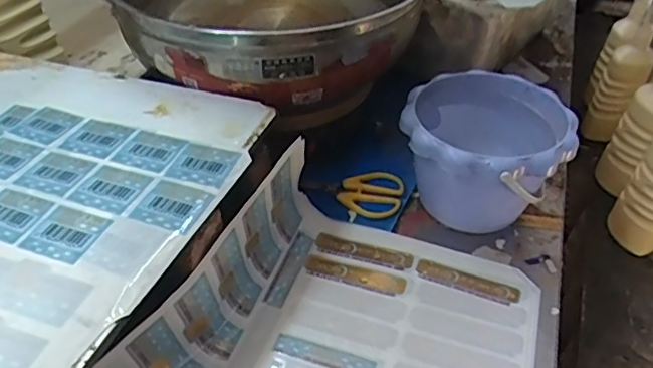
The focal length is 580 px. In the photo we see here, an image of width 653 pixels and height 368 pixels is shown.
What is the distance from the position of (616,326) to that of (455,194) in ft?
1.389

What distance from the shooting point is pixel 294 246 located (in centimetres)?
54.9

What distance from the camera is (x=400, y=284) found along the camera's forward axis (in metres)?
0.525

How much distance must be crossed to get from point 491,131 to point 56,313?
1.381 ft

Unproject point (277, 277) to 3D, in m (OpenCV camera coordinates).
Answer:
(-0.044, 0.084, 0.527)

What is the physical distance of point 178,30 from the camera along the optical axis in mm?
485

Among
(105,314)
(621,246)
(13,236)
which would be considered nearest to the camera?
(105,314)

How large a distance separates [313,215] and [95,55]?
1.344 feet

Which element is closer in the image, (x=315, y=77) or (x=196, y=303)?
(x=196, y=303)

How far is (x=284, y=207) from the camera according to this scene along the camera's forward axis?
0.530 meters

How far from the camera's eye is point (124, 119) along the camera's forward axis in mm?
494

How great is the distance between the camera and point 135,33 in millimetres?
538

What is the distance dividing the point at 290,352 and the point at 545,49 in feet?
2.023

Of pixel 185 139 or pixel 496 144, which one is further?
pixel 496 144

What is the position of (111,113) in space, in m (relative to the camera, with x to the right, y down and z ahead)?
(-0.186, -0.061, 0.502)

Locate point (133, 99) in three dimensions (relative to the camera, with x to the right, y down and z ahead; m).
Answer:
(-0.173, -0.076, 0.518)

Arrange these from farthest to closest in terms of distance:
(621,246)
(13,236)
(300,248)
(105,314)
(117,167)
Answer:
(621,246), (300,248), (117,167), (13,236), (105,314)

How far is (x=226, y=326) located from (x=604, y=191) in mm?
823

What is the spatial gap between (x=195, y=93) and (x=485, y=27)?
1.097 feet

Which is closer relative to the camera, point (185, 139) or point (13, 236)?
point (13, 236)

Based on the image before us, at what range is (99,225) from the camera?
1.313ft

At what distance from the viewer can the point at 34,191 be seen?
428 millimetres

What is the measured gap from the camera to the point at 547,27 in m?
0.874
